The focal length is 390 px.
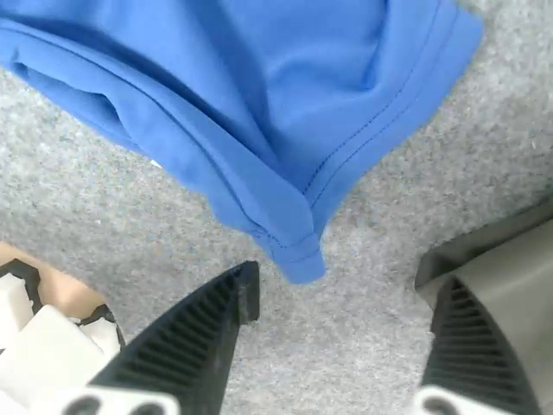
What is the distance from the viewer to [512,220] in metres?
0.184

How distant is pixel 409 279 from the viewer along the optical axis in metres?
0.205

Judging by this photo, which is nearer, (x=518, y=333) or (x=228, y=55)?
(x=228, y=55)

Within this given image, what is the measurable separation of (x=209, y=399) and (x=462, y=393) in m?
0.055

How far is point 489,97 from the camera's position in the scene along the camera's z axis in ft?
0.540

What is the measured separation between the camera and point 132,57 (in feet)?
0.526

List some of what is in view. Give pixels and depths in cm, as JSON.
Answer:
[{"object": "blue shirt", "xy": [260, 104], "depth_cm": 16.6}]

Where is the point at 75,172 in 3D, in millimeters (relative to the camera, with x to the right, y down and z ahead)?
(-100, -17, 189)

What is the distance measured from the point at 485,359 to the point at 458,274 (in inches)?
4.07

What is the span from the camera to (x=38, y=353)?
0.579 ft

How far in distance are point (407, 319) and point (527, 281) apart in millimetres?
64

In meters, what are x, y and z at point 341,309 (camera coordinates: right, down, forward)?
(0.032, 0.056, 0.215)

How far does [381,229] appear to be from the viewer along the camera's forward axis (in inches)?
7.61

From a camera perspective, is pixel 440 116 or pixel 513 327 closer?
pixel 440 116

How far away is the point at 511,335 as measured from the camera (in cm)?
19.8

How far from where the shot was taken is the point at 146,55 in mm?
159

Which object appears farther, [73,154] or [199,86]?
[73,154]

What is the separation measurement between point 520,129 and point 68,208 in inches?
8.49
